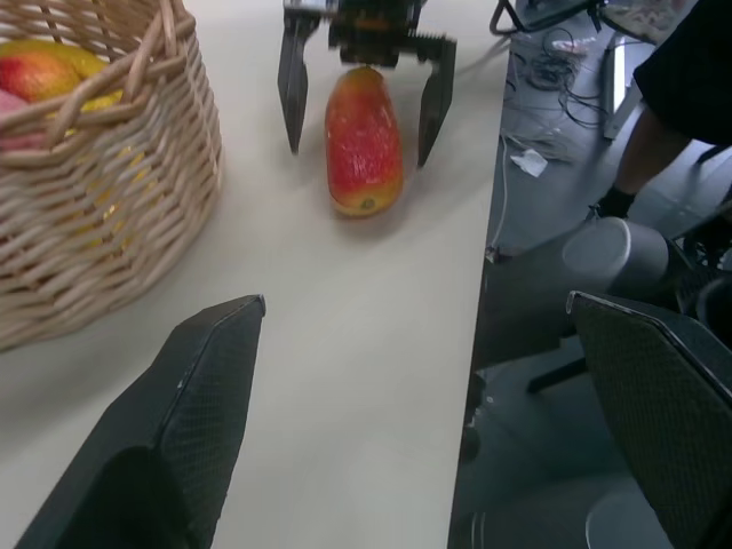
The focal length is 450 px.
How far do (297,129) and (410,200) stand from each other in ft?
0.26

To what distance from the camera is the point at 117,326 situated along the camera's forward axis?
0.21 meters

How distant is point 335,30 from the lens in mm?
262

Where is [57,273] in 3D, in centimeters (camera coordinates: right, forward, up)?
(-11.6, 17.0, 0.1)

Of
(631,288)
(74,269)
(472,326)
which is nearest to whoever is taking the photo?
(74,269)

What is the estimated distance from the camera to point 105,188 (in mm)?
163

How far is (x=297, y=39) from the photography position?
256 millimetres

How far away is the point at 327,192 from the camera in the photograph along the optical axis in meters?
0.27

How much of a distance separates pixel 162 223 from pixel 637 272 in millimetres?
364

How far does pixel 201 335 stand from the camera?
2.85 inches

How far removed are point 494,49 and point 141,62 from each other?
0.31m

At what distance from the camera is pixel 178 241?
0.21 m

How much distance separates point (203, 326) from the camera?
0.07 metres

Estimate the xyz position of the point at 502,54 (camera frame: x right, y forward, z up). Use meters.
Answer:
(0.118, 0.379, 0.189)

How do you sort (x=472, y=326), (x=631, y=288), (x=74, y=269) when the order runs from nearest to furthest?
(x=74, y=269) → (x=472, y=326) → (x=631, y=288)

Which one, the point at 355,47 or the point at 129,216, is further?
the point at 355,47

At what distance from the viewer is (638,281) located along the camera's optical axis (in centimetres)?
37.7

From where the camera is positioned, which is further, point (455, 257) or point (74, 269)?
point (455, 257)

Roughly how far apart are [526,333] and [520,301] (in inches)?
1.34

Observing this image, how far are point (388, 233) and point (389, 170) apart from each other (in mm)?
35

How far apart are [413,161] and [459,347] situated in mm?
132

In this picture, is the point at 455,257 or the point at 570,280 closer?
the point at 455,257

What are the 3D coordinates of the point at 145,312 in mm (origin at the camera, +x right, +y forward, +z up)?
(-105, 217, -17)
